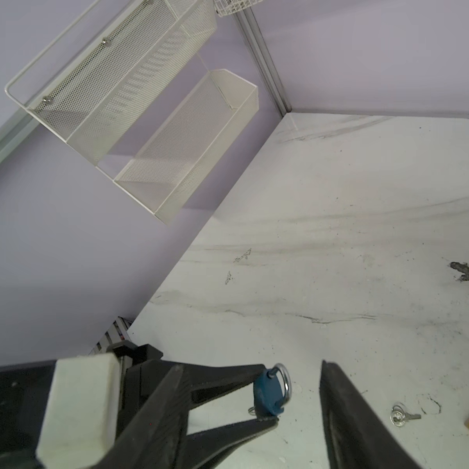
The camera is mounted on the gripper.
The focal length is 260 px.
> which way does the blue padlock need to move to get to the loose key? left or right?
right
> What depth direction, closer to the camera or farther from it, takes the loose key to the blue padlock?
closer
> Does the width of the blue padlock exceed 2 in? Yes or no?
no
